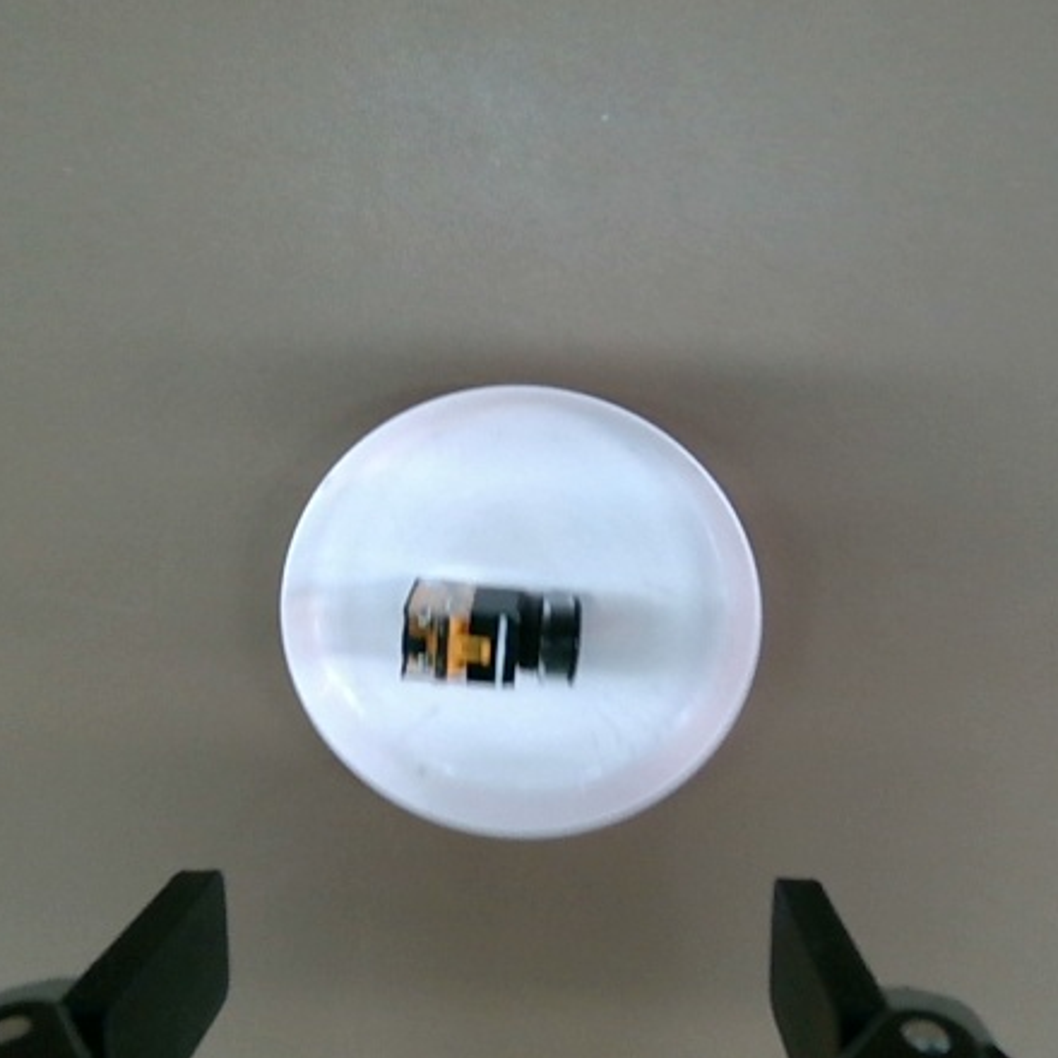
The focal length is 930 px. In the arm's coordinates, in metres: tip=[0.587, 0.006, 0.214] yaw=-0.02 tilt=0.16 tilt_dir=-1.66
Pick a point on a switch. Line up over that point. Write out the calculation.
Switch: at (486, 638)
Where the gripper would land: (541, 565)
Error right in the image ≈ -0.020 m
Error up in the image ≈ -0.017 m
Image right, in the arm's axes = (cos(yaw), sin(yaw)) = (cos(-0.02), sin(-0.02)) = (1.000, -0.020)
Image up, in the arm's axes = (-sin(yaw), cos(yaw)) = (0.020, 1.000)
Move = error right * image right + error up * image up = -0.020 * (1.000, -0.020) + (-0.017) * (0.020, 1.000) = (-0.020, -0.017) m
Goal = tip + move = (0.587, 0.006) + (-0.020, -0.017) = (0.567, -0.011) m
Length of the move = sqrt((-0.020)^2 + (-0.017)^2) = 0.026 m
Lined up to begin with (within 0.02 m)? 0.026 >= 0.02, so no
